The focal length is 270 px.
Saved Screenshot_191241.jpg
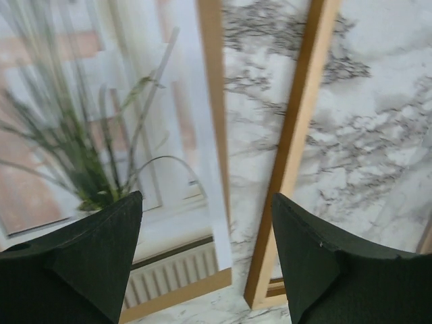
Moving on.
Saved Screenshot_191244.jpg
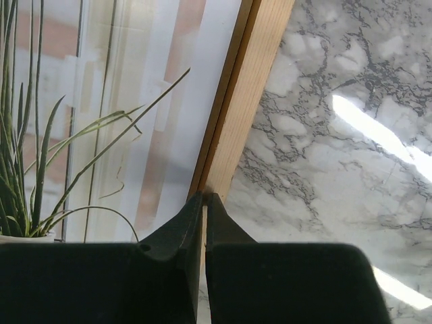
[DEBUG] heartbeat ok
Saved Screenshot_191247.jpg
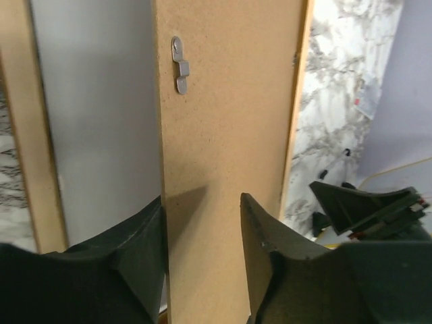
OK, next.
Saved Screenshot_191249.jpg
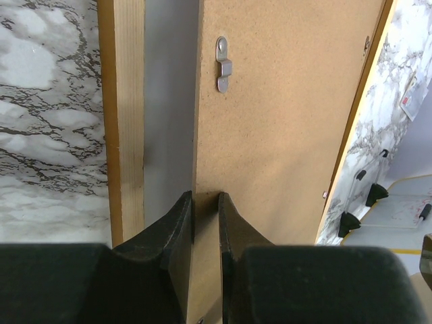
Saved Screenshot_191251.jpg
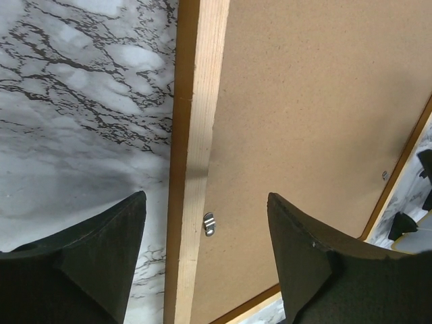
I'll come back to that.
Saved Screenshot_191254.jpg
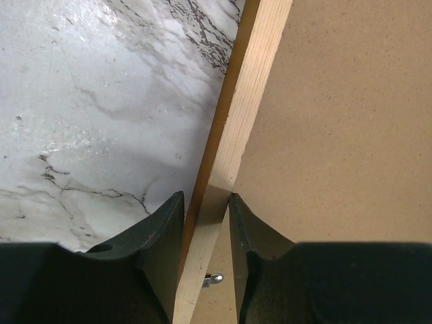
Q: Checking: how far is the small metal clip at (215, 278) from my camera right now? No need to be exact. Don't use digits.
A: one hundred seventy-three millimetres
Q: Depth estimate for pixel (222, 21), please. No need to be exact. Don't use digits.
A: one hundred twenty-nine millimetres
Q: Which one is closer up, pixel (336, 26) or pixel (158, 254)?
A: pixel (158, 254)
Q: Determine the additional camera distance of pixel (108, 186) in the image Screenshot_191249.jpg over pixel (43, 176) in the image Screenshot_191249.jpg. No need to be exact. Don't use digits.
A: twenty-eight millimetres
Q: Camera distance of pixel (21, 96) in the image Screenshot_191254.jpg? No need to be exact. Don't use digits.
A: one hundred seventeen millimetres
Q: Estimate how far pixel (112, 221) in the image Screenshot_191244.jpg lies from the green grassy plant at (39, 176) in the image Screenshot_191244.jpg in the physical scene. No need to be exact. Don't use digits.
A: forty-nine millimetres
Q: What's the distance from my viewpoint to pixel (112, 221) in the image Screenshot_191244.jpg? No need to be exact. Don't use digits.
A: one hundred sixty-eight millimetres
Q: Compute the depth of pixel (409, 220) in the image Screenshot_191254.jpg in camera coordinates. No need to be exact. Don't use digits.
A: two hundred six millimetres
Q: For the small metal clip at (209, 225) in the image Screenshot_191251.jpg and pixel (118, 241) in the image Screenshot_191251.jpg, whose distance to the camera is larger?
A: the small metal clip at (209, 225) in the image Screenshot_191251.jpg
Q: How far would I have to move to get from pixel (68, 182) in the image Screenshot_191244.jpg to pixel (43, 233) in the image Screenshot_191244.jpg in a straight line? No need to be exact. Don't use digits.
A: forty-one millimetres
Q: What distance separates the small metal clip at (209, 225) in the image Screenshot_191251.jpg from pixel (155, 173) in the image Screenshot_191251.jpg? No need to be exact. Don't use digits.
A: sixty-two millimetres
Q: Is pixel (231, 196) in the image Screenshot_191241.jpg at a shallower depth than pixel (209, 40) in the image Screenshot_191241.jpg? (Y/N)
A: N
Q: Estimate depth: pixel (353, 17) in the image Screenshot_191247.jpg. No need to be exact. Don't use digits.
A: four hundred seventy-six millimetres
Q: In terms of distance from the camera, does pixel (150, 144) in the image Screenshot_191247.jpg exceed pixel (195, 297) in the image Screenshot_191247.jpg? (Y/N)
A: Y
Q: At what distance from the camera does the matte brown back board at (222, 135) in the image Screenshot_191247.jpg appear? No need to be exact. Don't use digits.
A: one hundred eighty-four millimetres
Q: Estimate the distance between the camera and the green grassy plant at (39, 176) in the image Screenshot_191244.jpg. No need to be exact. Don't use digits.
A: one hundred forty-eight millimetres
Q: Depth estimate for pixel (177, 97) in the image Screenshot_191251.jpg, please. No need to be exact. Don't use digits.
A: one hundred thirty-seven millimetres
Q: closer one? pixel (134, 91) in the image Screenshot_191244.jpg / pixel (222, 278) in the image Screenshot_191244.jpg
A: pixel (222, 278) in the image Screenshot_191244.jpg
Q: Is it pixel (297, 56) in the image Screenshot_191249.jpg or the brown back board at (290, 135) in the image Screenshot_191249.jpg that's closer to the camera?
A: pixel (297, 56) in the image Screenshot_191249.jpg
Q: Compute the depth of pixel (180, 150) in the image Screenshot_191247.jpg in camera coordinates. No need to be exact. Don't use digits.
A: one hundred thirty-seven millimetres
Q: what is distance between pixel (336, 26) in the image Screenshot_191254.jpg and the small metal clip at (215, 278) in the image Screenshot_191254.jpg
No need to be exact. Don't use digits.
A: one hundred sixty-four millimetres
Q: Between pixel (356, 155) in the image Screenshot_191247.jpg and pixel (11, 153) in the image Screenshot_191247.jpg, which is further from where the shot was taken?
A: pixel (356, 155) in the image Screenshot_191247.jpg
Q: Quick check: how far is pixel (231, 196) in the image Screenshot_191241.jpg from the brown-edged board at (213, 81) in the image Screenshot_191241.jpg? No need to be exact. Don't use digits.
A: one hundred nine millimetres
